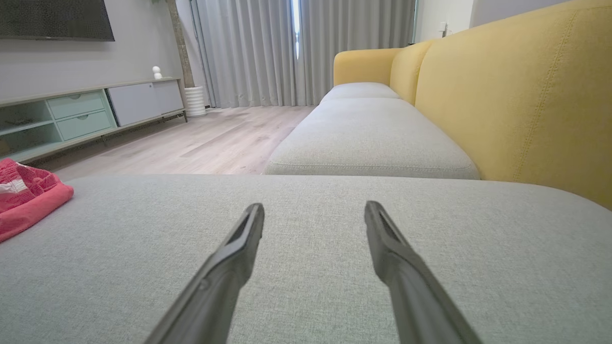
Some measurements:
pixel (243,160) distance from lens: 1.7m.
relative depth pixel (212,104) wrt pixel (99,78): 1.7m.
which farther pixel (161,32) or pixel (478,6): Pixel (161,32).
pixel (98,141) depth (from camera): 2.3m.
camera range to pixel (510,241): 0.3m.
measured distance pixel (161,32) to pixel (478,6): 3.2m.
